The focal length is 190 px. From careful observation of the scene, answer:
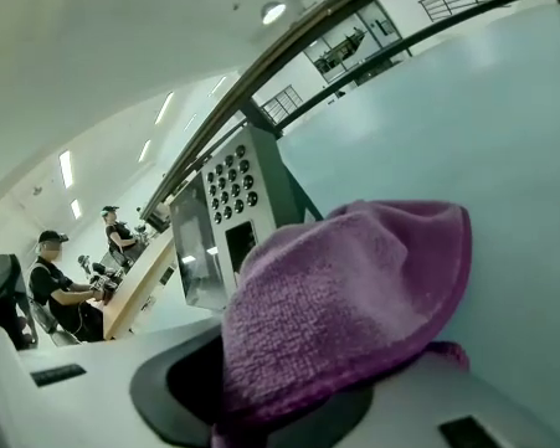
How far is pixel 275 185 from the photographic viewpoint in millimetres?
121

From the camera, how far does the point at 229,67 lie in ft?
10.613

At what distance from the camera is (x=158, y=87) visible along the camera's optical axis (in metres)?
1.848

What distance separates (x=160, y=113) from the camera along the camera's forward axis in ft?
13.026

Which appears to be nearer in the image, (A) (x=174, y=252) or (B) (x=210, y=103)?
(A) (x=174, y=252)

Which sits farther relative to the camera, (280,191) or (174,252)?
(174,252)

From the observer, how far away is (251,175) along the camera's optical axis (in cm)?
12.1

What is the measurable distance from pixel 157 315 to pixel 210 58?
13.743ft

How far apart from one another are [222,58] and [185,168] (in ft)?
12.115

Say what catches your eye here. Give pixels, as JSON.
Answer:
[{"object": "cloth", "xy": [347, 307]}]

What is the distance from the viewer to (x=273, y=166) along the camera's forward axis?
12.5 centimetres

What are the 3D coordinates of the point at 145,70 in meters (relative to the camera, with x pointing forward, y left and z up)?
(1.651, 1.693, 2.056)

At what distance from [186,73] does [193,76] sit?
133mm

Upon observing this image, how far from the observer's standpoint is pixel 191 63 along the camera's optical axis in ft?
7.605

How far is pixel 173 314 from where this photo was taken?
0.245m

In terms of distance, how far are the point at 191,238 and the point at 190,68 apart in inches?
142.28

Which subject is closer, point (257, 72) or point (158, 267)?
point (257, 72)

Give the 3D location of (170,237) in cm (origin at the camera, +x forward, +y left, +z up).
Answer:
(87.0, 56.5, -7.3)
